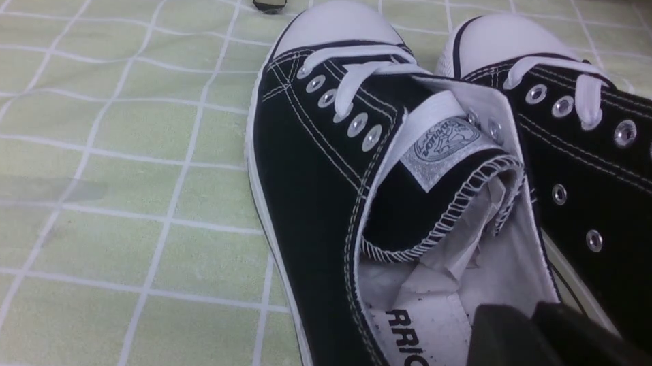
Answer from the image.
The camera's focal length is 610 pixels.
Based on this photo, what's the distance between the spot at (494,177) and the spot at (527,47) (mm)?

142 mm

How far into the scene is the spot at (201,167), counting from the camera (mm)?

300 mm

The spot at (261,252) or the spot at (370,23): which one is nearer the camera?

the spot at (261,252)

Of the spot at (527,47) and the spot at (494,177), which lies nearer to the camera?

the spot at (494,177)

Estimate the camera's range to the spot at (127,92). Use mm.

334 mm

For this image, determine the depth of the spot at (420,213). Use mm.

200 mm

I need the actual distance from the spot at (370,23) to the spot at (201,167), not the on-screen one. Use mm.

111 mm

For the log: distance between the spot at (420,213) and the spot at (127,92) (mm)?

202 mm

